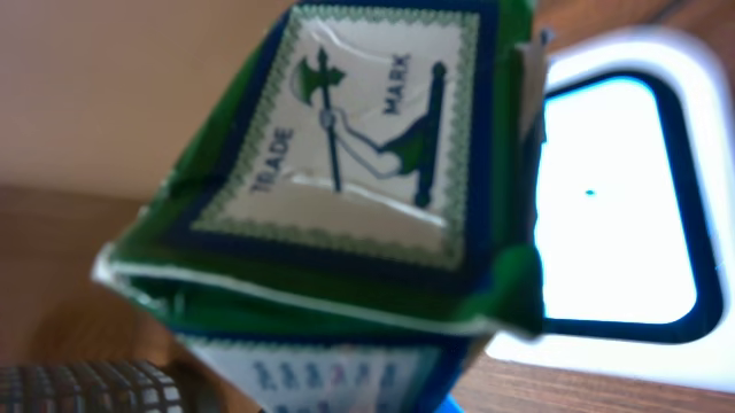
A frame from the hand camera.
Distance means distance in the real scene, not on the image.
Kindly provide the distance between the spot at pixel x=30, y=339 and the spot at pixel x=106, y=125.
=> about 43 centimetres
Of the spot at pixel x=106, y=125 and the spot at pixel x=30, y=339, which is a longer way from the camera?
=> the spot at pixel x=30, y=339
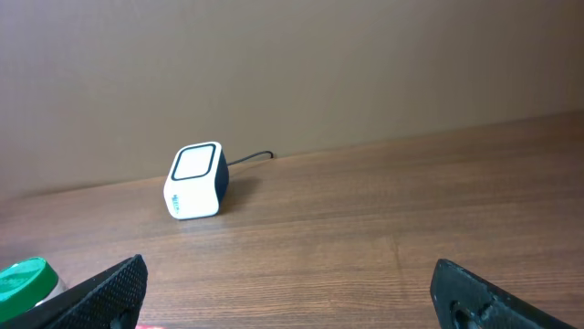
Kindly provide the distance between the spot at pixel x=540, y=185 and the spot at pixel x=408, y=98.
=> about 26 centimetres
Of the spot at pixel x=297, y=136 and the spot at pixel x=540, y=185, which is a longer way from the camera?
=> the spot at pixel x=297, y=136
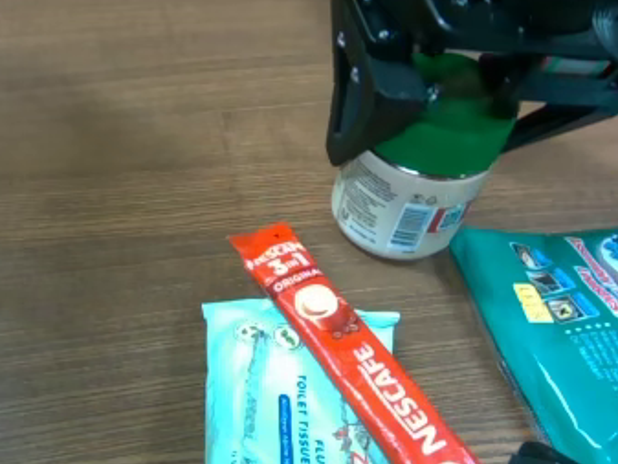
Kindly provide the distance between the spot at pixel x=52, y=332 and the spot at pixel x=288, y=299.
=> about 11 centimetres
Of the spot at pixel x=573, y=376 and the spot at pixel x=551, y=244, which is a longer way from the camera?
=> the spot at pixel x=551, y=244
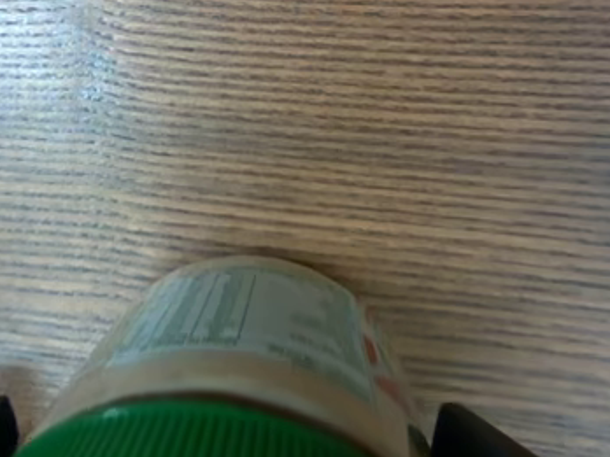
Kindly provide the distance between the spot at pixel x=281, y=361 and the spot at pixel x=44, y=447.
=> about 3 centimetres
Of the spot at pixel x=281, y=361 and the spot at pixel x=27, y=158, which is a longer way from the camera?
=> the spot at pixel x=27, y=158
